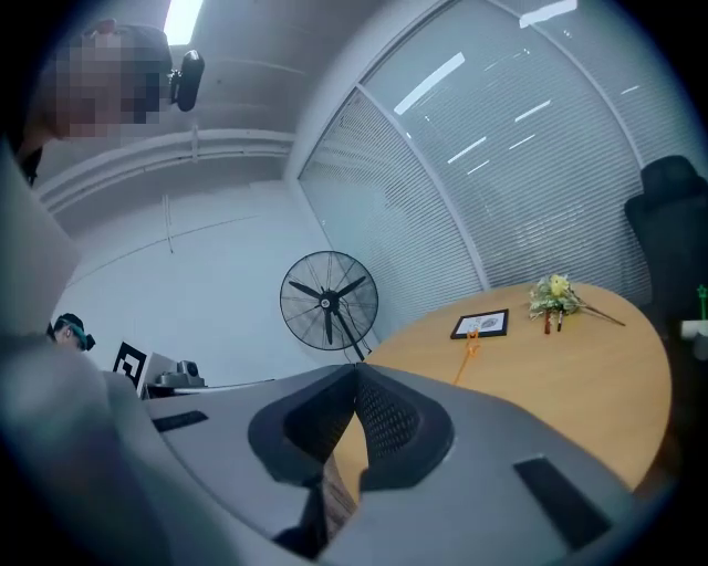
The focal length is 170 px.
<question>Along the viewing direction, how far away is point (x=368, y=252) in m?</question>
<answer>1.33</answer>
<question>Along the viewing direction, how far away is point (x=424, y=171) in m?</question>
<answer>0.83</answer>
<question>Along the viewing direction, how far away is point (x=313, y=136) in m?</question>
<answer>1.22</answer>
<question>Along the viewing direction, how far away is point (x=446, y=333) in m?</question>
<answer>0.63</answer>
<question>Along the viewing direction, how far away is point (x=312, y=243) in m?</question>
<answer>1.70</answer>
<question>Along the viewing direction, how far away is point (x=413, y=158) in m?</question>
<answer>0.83</answer>
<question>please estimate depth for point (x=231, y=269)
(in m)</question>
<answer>1.25</answer>
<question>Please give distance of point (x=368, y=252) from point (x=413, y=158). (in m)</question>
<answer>0.74</answer>
